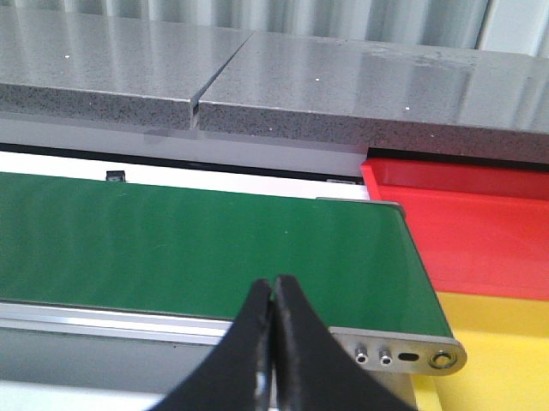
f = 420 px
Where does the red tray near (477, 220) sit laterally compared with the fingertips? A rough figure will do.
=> Right 9 in.
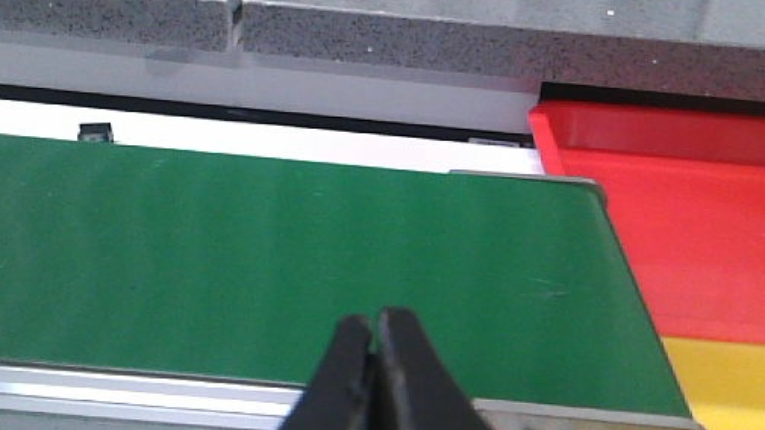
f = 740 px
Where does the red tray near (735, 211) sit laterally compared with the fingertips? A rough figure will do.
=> Right 9 in.
